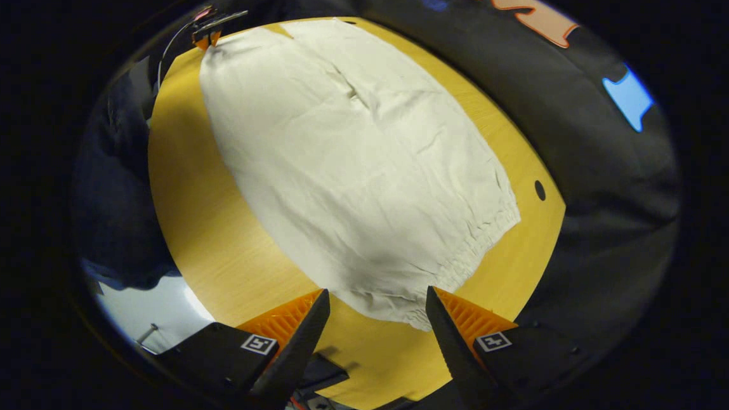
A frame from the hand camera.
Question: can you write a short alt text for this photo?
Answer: a fisheye view of a gripper with orange-padded fingers reaching toward a creased off-white garment on a yellowish wooden table.

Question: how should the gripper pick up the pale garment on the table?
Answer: pinch it gently by the gathered edge and lift slowly so it doesn't bunch up or snag.

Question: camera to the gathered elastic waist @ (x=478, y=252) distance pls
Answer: 23 centimetres.

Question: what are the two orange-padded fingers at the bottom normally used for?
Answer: gripping and picking things up

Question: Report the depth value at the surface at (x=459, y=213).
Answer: 24 centimetres.

